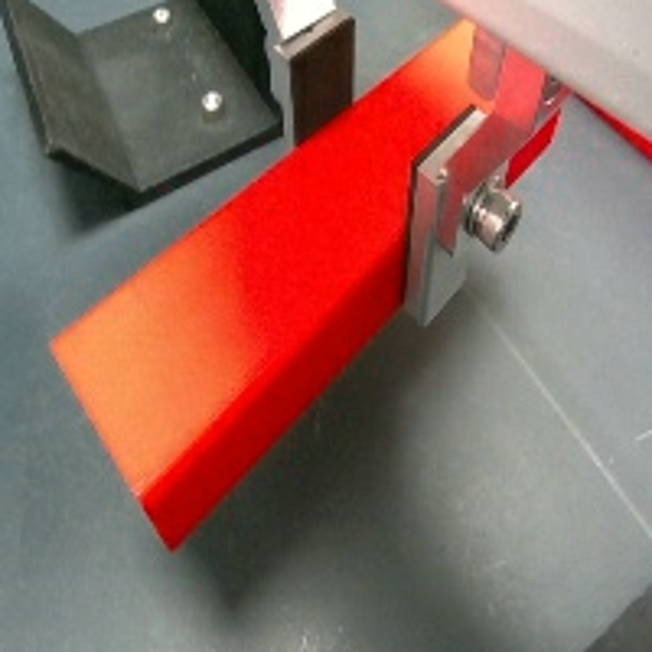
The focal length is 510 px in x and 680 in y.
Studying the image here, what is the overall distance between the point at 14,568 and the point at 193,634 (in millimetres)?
61

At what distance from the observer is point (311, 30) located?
152 mm

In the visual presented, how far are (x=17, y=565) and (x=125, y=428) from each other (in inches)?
3.33

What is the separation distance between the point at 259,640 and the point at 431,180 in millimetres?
109

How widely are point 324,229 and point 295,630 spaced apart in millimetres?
88

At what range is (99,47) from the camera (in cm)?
28.9

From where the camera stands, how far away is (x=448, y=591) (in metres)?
0.15

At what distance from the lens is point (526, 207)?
0.747ft

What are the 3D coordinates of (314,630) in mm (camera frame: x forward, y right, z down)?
(149, -3, 67)

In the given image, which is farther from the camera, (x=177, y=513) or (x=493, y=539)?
(x=493, y=539)

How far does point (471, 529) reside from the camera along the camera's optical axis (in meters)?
0.16

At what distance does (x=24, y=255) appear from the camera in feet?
0.74

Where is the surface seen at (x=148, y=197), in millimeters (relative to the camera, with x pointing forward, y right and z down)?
(236, -81, -44)

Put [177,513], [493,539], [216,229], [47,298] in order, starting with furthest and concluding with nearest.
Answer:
[47,298]
[493,539]
[216,229]
[177,513]

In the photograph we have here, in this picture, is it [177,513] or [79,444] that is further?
[79,444]

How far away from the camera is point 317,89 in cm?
16.0

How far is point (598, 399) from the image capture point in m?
0.18

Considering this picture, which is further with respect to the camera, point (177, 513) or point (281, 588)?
point (281, 588)

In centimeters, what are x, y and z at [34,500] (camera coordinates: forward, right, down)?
(17.2, -9.7, 4.4)

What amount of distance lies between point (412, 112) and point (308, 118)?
0.03 m

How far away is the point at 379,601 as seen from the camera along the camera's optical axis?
0.498 ft

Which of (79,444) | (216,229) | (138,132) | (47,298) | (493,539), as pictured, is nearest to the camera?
(216,229)

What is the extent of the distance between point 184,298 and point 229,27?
186 mm
